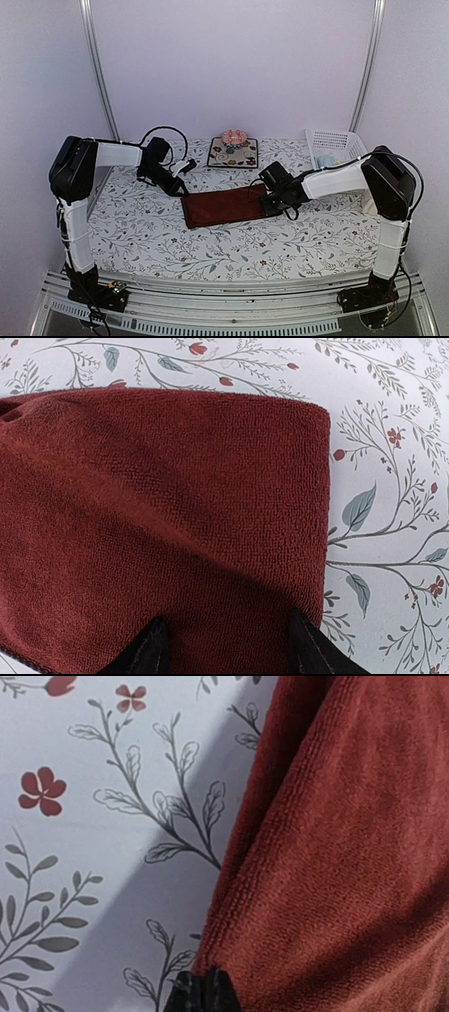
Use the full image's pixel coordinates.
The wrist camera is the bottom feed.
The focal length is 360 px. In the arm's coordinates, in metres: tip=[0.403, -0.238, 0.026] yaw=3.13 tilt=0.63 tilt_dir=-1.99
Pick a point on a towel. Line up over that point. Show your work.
Towel: pixel (373, 820)
Going straight down, the gripper lands at: (183, 960)
Error right in the picture ≈ 0.072 m
Error up in the picture ≈ 0.049 m
Picture right, in the arm's axes = (cos(yaw), sin(yaw)) = (cos(3.13), sin(3.13)) = (-1.000, 0.012)
Picture up, in the arm's axes = (-sin(yaw), cos(yaw)) = (-0.012, -1.000)
Move = error right × picture right + error up × picture up = 0.072 × (-1.000, 0.012) + 0.049 × (-0.012, -1.000) = (-0.073, -0.048) m
Target = tip + move = (0.403, -0.238) + (-0.073, -0.048) = (0.330, -0.286) m
Distance to move = √((-0.073)² + (-0.048)²) = 0.087 m
Lined up before the move (within 0.02 m)? 0.087 ≥ 0.02, so no
